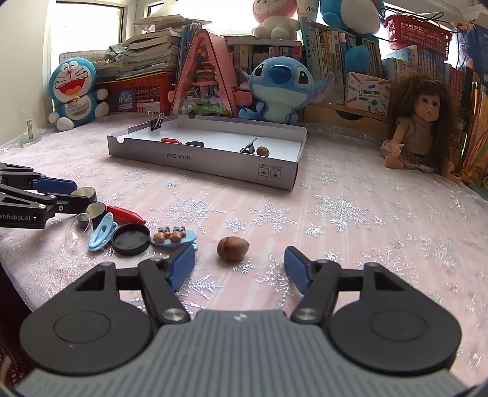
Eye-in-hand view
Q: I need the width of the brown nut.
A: 2.2 centimetres
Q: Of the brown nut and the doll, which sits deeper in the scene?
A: the doll
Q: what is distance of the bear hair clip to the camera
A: 16.1 centimetres
